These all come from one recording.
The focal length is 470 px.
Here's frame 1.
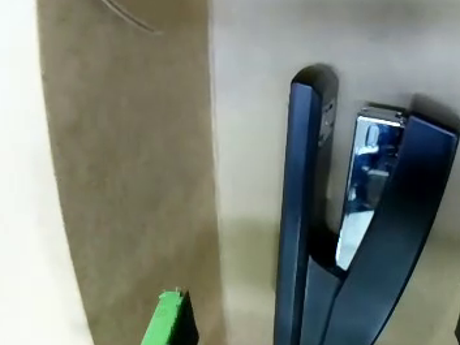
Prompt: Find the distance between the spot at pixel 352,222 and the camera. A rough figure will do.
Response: approx. 16 centimeters

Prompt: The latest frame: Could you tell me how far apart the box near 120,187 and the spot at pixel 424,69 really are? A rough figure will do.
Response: approx. 11 centimeters

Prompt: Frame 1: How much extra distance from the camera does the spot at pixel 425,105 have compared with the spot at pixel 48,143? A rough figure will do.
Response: approx. 3 centimeters

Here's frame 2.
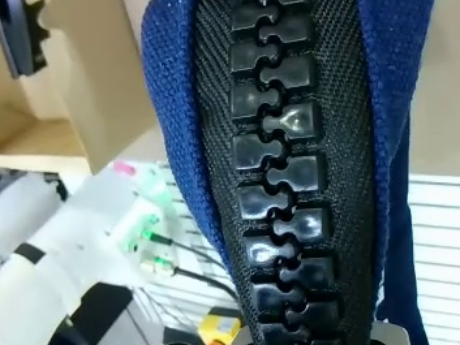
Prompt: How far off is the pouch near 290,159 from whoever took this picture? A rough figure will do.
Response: approx. 7 centimeters

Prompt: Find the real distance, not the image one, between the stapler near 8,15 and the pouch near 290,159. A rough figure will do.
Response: approx. 40 centimeters

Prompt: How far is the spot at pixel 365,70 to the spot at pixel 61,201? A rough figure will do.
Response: approx. 248 centimeters

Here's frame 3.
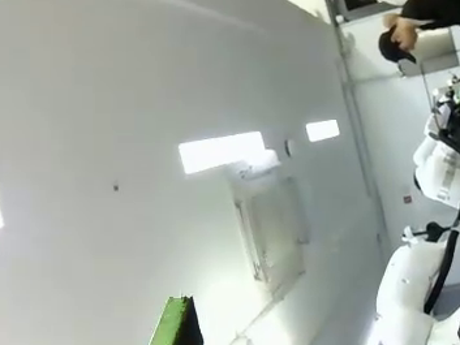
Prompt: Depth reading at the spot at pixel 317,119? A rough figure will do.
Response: approx. 430 centimeters

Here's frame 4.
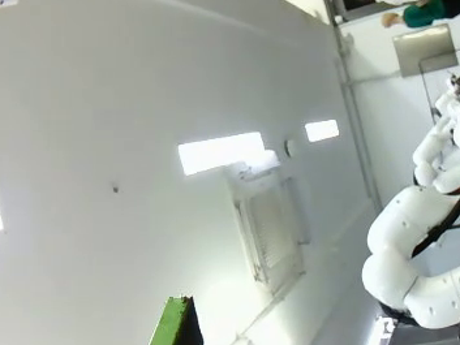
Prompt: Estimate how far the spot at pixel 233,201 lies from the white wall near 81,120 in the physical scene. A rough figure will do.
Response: approx. 115 centimeters

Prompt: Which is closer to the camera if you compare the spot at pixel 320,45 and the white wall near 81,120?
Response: the white wall near 81,120

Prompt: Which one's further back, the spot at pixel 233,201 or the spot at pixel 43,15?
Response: the spot at pixel 233,201

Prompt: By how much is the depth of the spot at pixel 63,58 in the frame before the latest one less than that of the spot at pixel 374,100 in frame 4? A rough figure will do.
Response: 323 centimeters

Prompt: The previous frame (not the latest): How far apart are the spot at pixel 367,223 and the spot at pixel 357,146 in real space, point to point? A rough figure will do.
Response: approx. 89 centimeters

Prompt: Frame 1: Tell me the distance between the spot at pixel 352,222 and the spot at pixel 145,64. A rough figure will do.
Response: approx. 9 centimeters

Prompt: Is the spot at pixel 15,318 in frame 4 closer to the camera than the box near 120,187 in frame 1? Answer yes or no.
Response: no

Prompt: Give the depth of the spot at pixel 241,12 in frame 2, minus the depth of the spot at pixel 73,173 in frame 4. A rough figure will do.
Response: -187 centimeters

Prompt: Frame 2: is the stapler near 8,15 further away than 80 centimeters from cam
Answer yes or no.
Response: no

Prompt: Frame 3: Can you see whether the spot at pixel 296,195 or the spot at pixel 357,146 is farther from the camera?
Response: the spot at pixel 357,146

